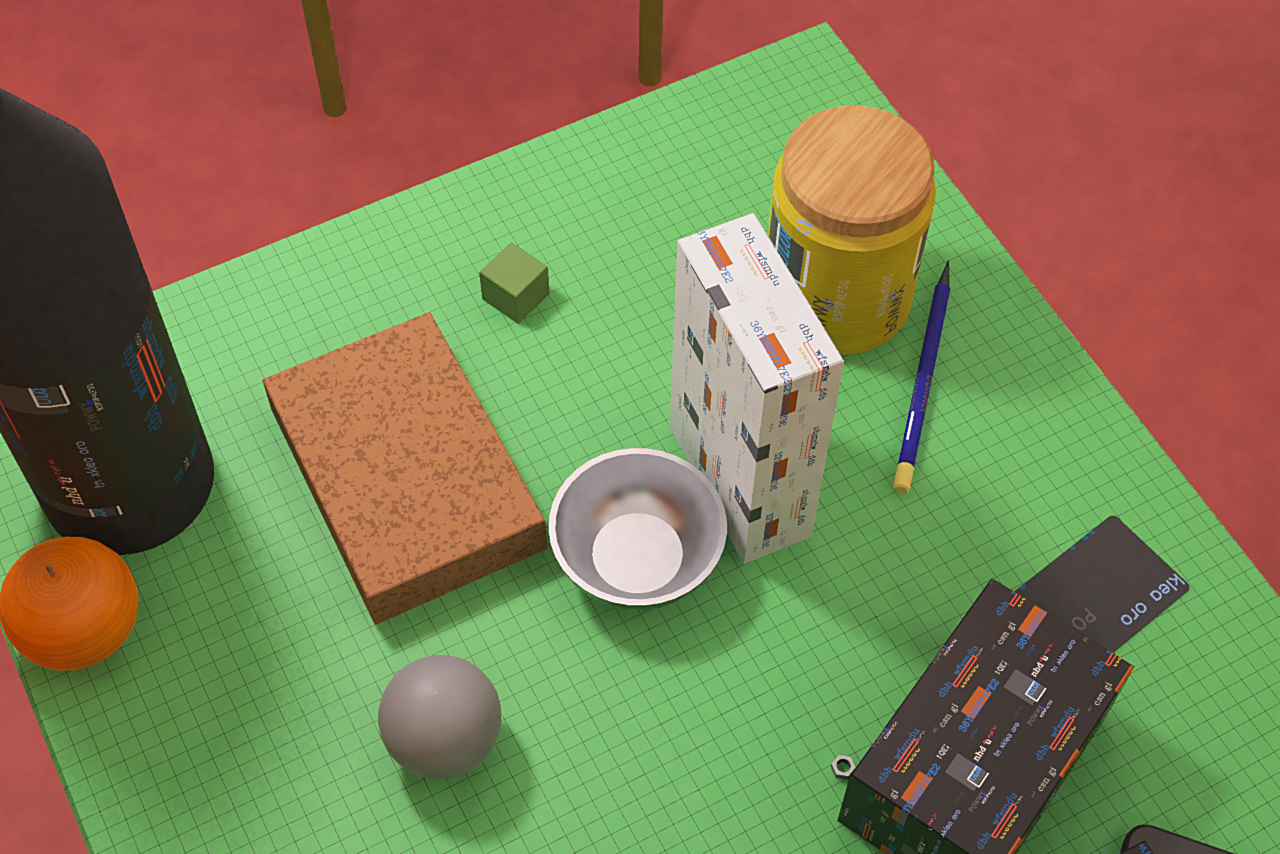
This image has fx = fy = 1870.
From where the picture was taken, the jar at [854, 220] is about 35.6 inches away.
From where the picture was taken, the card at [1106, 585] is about 36.6 inches away.
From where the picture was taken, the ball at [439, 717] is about 32.8 inches away.
